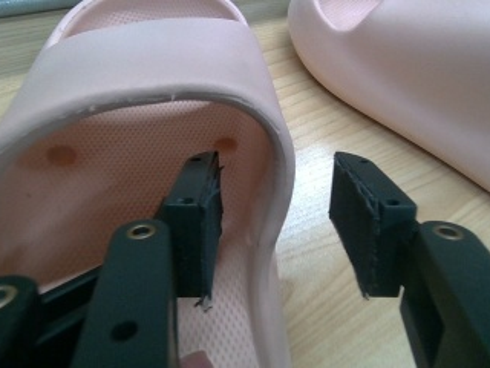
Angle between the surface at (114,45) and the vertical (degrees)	69
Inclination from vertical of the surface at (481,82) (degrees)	12
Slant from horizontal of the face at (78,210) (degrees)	35
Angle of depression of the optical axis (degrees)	59
